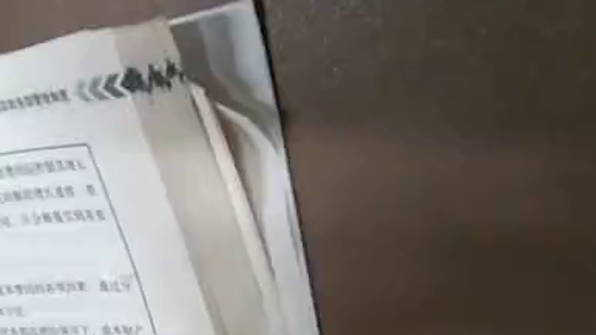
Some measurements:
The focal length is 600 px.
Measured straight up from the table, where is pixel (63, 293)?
It's 1.7 cm up.
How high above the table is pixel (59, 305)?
It's 1.8 cm up.
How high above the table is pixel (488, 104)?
It's 0.0 cm up.
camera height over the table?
It's 9.8 cm up.
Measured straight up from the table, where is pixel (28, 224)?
It's 1.8 cm up.
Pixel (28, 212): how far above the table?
Its height is 1.8 cm.
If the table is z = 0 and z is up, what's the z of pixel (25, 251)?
It's 1.9 cm up.
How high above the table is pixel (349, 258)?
Its height is 0.0 cm.
